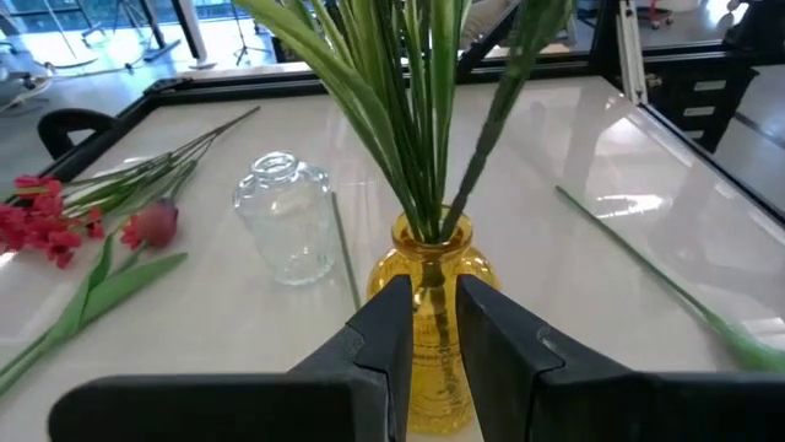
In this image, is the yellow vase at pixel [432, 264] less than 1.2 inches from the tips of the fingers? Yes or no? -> no
